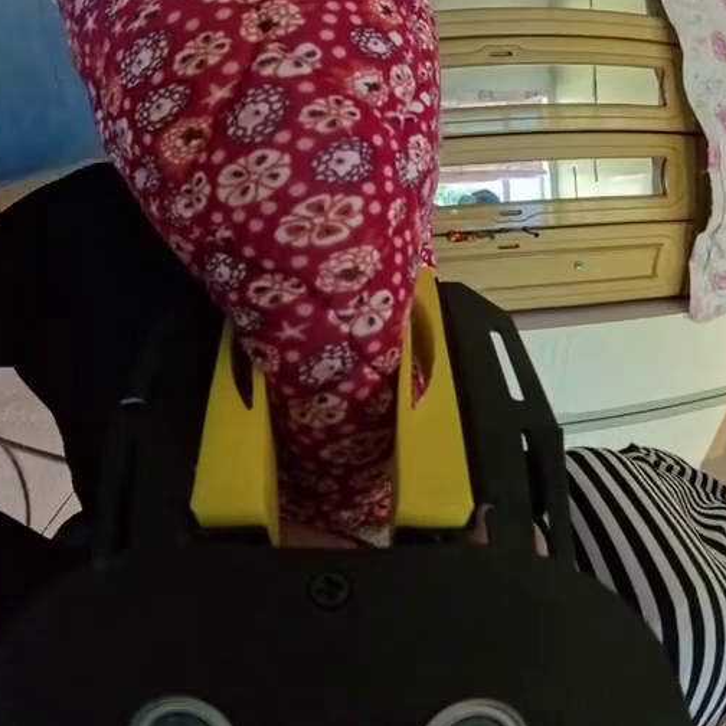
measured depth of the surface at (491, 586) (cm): 5
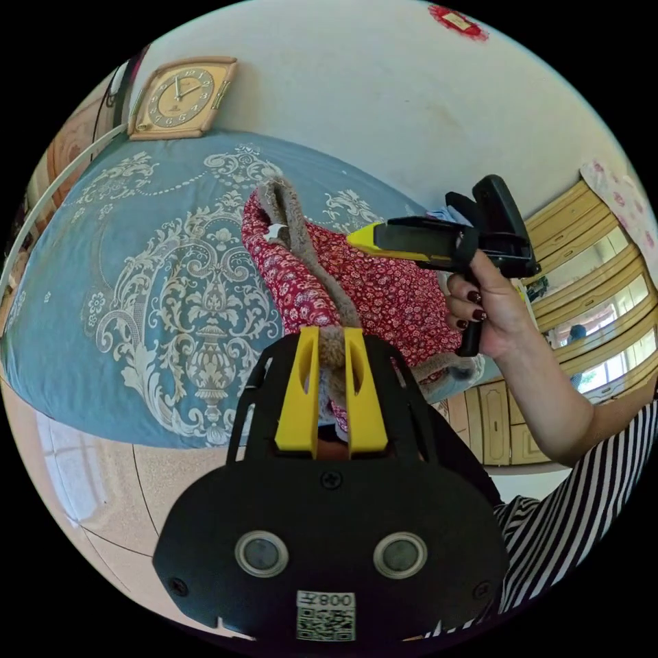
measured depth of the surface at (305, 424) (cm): 7
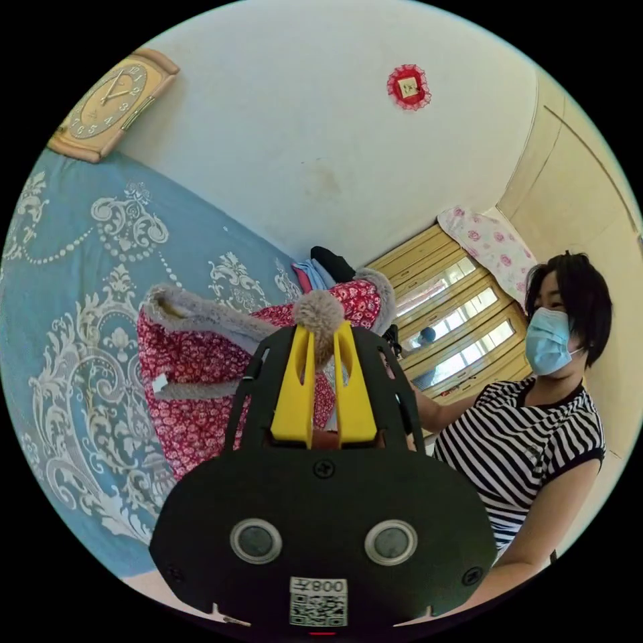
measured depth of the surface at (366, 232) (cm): 135
